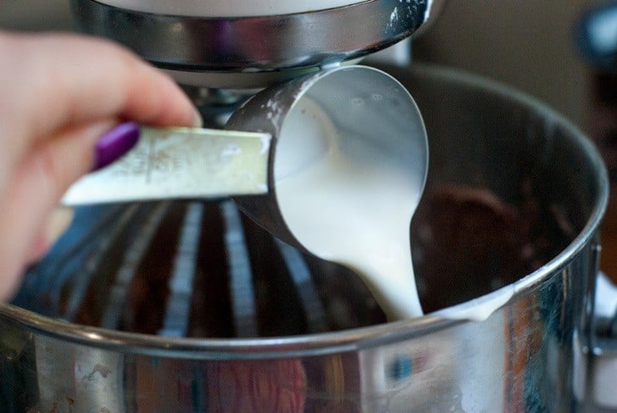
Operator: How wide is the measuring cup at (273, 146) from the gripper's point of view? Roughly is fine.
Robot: 5 cm
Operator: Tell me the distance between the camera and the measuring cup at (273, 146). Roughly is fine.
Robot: 36 cm
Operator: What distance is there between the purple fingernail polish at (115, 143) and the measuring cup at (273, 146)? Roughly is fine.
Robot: 5 cm
